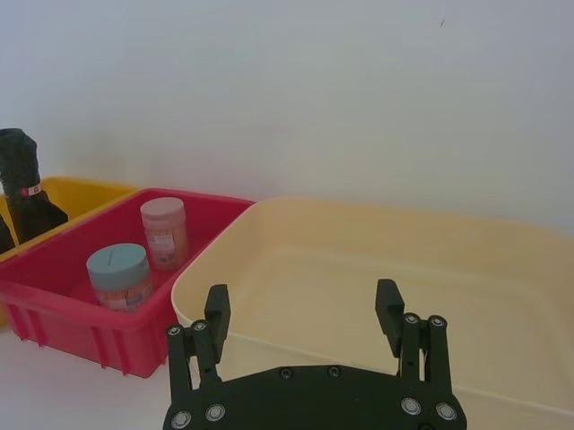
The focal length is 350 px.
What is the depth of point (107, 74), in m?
0.491
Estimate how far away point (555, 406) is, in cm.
28.6
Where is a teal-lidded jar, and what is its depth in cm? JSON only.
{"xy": [118, 268], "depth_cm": 30.4}
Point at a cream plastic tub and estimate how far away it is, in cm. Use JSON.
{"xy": [300, 262], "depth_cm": 46.5}
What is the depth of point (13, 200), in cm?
44.9
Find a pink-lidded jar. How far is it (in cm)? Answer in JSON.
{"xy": [164, 212], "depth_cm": 40.7}
